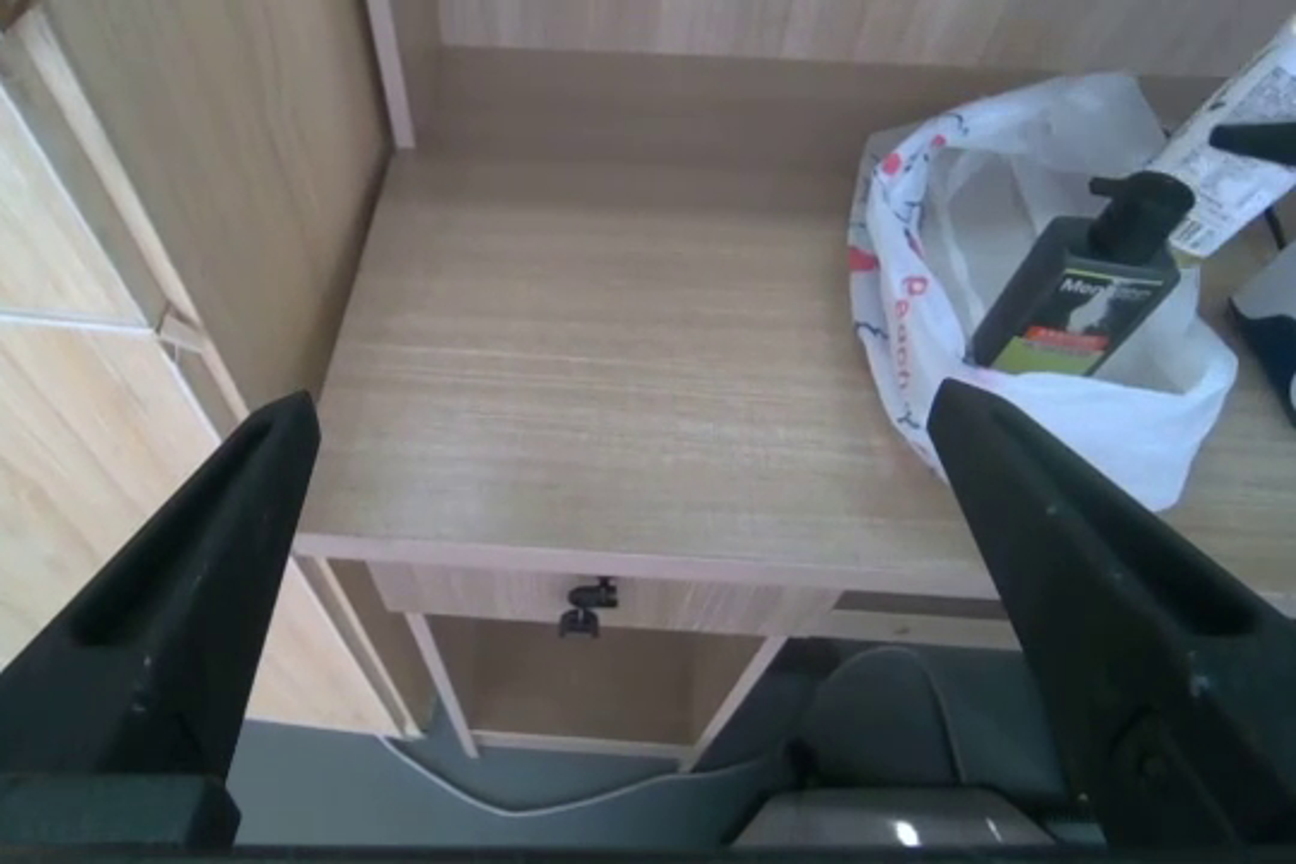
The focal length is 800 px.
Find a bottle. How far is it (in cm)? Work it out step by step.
Pixel: (1093, 279)
Edge pixels: (1039, 235), (1135, 325)
Span in pixels = √((1135 - 1039)² + (325 - 235)²) = 132 px
Physical span ≈ 7.1 cm
Distance = focal length · physical span / span in pixels = 800 · 7.1 / 132 = 43.0 cm
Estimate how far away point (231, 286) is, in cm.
39.6
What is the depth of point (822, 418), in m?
0.458
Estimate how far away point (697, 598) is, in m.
0.486
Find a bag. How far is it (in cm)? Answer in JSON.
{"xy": [975, 176], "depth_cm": 56.1}
